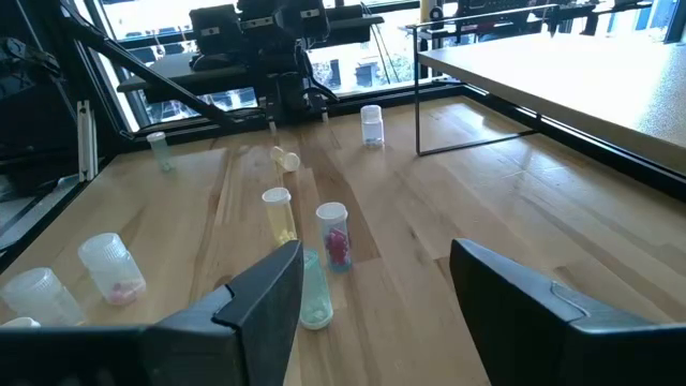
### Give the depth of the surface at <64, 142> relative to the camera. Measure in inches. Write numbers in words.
twenty-six inches

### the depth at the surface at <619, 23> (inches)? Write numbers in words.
one hundred eleven inches

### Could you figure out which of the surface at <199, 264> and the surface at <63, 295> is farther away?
the surface at <199, 264>

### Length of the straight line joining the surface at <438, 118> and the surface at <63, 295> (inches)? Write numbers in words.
twenty-four inches

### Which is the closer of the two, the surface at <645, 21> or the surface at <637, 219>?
the surface at <637, 219>

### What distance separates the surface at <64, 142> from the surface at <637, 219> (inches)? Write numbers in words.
thirty-five inches

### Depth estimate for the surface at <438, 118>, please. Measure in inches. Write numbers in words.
twenty-six inches

